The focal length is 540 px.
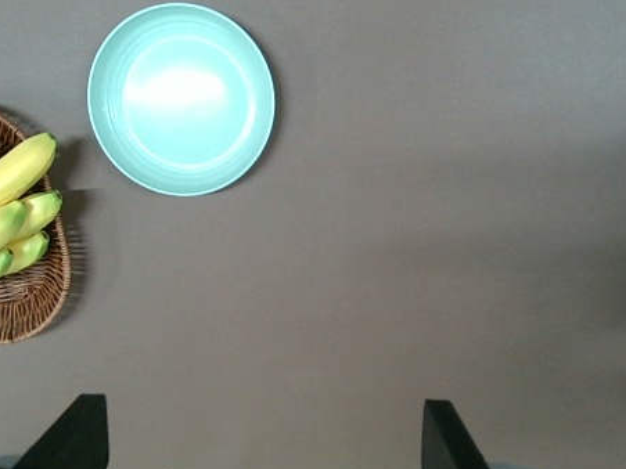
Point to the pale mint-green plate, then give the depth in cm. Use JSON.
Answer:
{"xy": [180, 97], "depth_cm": 57.2}

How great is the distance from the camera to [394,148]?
58.9cm

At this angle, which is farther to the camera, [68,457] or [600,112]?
[600,112]

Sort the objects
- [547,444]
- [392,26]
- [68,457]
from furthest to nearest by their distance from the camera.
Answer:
[547,444] → [392,26] → [68,457]

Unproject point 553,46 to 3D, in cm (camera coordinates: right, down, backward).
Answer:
(25.1, -19.7, -56.2)

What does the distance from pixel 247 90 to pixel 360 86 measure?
121mm

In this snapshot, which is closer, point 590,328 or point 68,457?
point 68,457

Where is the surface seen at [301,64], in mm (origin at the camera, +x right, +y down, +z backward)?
(-13, -182, -570)

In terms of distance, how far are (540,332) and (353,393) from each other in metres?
0.232

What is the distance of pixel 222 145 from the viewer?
58.2cm

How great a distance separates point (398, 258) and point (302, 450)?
27.5cm

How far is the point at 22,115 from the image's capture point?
0.585 meters

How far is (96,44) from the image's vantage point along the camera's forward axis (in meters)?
0.567

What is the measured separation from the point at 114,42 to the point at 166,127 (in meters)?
0.101

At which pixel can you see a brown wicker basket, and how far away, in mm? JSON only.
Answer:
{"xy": [4, 305], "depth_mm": 629}

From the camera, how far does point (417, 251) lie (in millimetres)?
615

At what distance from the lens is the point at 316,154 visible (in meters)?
0.591

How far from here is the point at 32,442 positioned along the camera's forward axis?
26.87 inches

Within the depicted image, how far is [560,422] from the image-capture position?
66.1 centimetres
